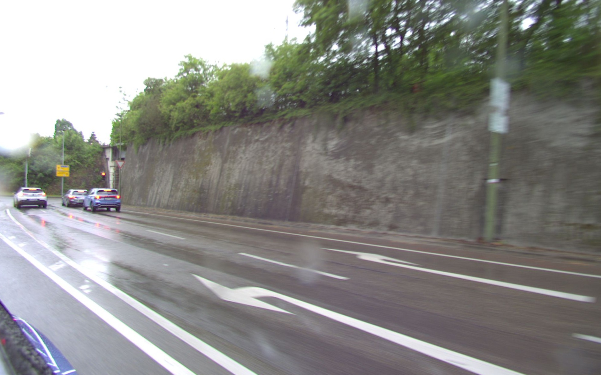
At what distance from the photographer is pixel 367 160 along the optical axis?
1080cm

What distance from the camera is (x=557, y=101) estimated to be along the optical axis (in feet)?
24.6

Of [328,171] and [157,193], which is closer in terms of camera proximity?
[328,171]

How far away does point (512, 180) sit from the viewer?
306 inches

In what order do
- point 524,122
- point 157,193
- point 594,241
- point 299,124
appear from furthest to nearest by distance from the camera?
point 157,193
point 299,124
point 524,122
point 594,241

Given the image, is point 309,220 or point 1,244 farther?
point 309,220

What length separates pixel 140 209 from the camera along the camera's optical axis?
2342 centimetres

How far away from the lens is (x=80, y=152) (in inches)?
2147

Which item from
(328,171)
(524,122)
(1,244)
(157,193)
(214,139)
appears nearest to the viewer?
(524,122)

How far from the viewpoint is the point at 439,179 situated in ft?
29.5

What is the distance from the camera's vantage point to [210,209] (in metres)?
17.3

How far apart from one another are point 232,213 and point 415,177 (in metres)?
9.26

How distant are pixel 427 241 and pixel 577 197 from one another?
127 inches

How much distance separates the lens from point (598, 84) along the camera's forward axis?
7.07m

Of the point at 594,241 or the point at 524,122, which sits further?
the point at 524,122

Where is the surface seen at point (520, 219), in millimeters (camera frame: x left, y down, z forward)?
(-5119, 726, 7517)

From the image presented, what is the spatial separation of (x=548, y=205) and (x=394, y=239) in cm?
359

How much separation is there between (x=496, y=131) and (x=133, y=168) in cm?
2787

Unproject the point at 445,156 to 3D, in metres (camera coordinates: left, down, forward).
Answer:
(-4.08, -0.86, 9.06)

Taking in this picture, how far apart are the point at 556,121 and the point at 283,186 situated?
29.9 ft

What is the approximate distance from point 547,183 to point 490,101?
2.51 m

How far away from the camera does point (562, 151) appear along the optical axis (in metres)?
7.23

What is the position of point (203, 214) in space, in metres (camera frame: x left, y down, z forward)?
(5.40, 1.44, 17.66)
